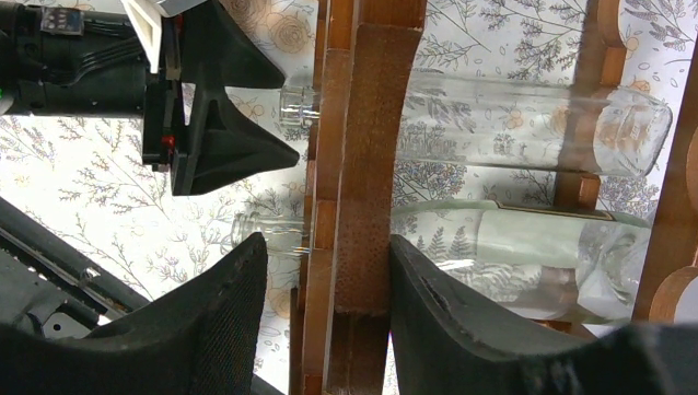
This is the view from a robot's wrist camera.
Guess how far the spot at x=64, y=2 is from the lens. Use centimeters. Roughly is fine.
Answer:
approximately 33 centimeters
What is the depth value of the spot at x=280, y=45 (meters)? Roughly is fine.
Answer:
approximately 0.35 meters
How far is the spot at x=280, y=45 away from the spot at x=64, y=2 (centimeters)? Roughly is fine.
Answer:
approximately 16 centimeters
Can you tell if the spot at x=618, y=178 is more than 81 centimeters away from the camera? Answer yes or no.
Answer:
no
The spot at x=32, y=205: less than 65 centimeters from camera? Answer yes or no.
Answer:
yes
